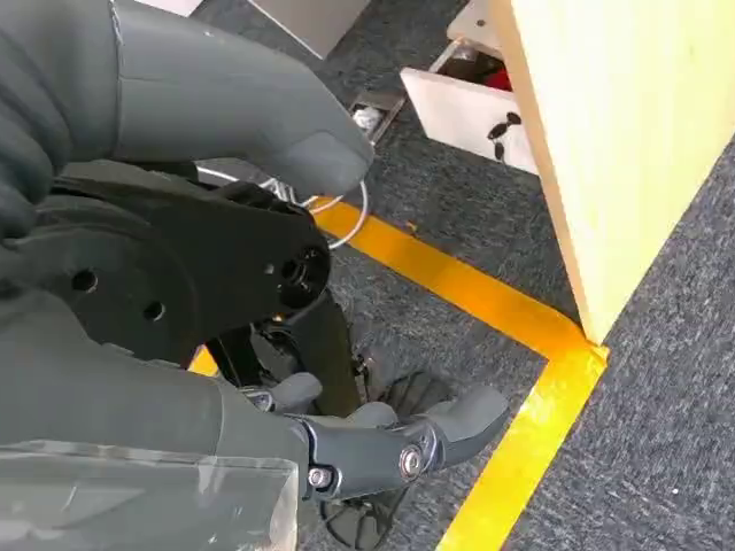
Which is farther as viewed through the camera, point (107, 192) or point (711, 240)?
point (711, 240)

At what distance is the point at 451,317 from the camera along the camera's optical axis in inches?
28.31

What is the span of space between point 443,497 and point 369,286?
0.333m

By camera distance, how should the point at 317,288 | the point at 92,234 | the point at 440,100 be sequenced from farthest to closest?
the point at 440,100 → the point at 317,288 → the point at 92,234

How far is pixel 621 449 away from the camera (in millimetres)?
558

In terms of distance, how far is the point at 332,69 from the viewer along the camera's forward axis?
110.5cm

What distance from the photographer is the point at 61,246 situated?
183 millimetres

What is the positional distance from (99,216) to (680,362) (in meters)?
0.615

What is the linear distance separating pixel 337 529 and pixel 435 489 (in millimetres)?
140

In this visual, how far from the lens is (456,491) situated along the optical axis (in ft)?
2.007

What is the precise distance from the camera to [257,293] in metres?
0.329

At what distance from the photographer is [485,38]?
0.771 metres

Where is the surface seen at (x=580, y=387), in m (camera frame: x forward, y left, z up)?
(0.606, -0.262, -0.138)

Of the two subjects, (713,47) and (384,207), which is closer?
(713,47)

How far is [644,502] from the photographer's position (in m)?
0.529

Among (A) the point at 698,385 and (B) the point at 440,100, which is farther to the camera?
(B) the point at 440,100

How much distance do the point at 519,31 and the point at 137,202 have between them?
198 millimetres

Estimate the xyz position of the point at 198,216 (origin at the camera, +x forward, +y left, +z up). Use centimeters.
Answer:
(27.2, 9.3, 3.2)

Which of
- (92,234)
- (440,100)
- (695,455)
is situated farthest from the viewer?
(440,100)

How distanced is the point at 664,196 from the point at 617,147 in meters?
0.209

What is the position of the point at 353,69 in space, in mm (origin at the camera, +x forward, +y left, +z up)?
(1078, 32, 447)

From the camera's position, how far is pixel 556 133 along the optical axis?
0.294 m
